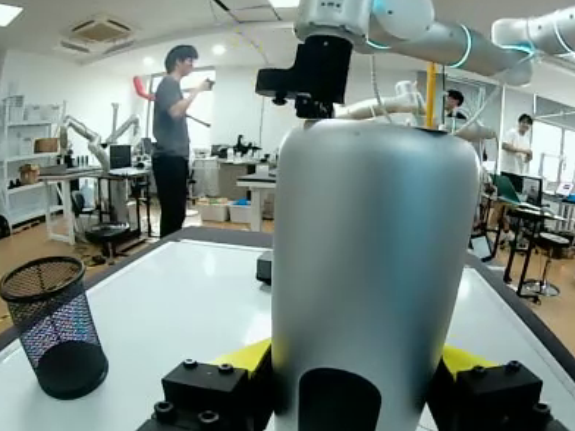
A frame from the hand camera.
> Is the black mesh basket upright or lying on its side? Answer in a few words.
It is upright.
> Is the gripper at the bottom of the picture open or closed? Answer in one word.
Open
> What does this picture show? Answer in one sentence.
A wrist-camera view shows a large silver cylindrical object close up over a white tabletop with a black mesh basket, in a bright workshop with robot arms and several people in the background.
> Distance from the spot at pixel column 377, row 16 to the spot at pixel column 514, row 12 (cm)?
321.0 centimeters
